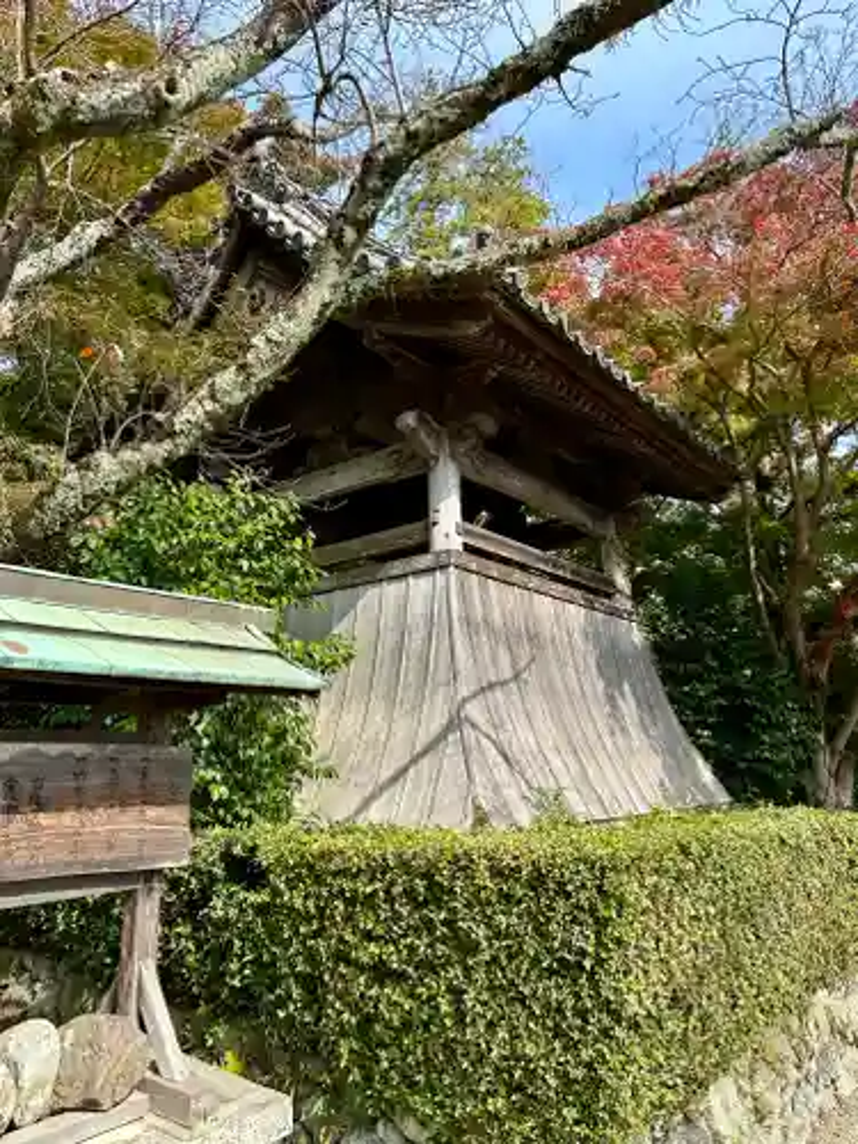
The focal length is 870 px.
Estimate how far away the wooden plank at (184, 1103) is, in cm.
289.6
